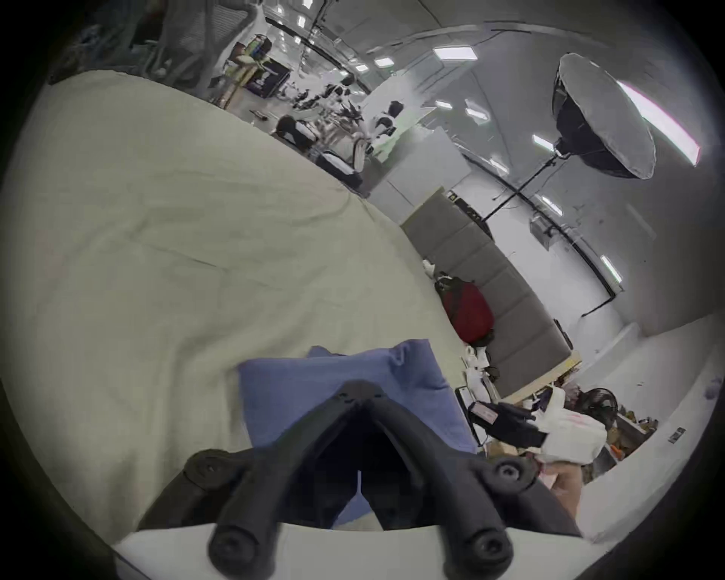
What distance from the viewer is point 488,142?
591.2 centimetres

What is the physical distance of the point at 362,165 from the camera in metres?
2.755

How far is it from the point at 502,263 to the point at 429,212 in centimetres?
52.3

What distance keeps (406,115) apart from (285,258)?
421.3 cm

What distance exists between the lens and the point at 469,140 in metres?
6.008

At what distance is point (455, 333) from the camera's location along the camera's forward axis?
74.5 centimetres

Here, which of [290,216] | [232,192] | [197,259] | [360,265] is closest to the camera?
[197,259]

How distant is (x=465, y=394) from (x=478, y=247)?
0.722m

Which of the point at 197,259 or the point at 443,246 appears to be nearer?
the point at 197,259

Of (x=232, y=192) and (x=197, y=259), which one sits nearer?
(x=197, y=259)

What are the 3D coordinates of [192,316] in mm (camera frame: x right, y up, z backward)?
(-154, -23, -154)

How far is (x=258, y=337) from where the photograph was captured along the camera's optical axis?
19.8cm

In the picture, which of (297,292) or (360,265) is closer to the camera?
(297,292)

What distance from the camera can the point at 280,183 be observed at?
0.458 meters

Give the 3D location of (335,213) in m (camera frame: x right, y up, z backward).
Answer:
(-0.081, 0.221, -0.590)

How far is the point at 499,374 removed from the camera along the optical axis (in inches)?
29.22

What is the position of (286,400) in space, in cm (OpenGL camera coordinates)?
(-6.5, -9.3, -15.9)

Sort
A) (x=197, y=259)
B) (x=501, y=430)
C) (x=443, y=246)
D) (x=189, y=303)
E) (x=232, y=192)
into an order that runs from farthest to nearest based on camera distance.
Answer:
(x=443, y=246), (x=232, y=192), (x=501, y=430), (x=197, y=259), (x=189, y=303)

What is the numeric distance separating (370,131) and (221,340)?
3.007 metres

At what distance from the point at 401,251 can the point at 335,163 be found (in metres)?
2.300

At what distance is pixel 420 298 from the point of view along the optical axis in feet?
2.225

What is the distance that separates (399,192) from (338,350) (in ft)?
10.893

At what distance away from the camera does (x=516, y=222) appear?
17.873ft
